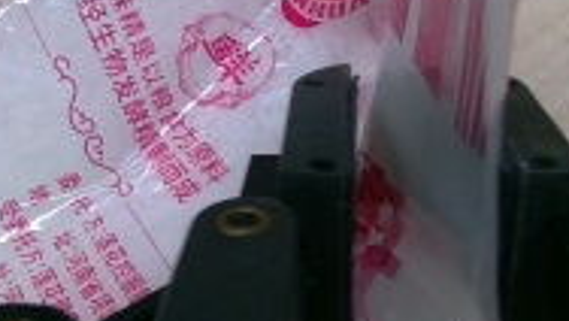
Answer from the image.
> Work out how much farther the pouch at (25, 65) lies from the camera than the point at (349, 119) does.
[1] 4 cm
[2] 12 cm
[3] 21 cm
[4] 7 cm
1
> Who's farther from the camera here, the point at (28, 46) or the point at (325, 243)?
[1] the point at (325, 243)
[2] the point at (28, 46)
2
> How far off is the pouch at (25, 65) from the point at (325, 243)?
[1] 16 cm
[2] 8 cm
2
